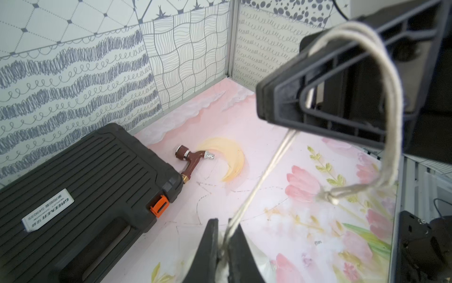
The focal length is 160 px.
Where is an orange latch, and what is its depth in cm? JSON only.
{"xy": [157, 209], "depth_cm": 33.6}
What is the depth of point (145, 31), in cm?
42.9
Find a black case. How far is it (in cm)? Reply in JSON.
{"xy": [115, 177], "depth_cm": 34.6}
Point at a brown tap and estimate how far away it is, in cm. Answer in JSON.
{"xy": [184, 154], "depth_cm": 45.1}
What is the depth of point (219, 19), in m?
0.62
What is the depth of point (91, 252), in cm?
29.0
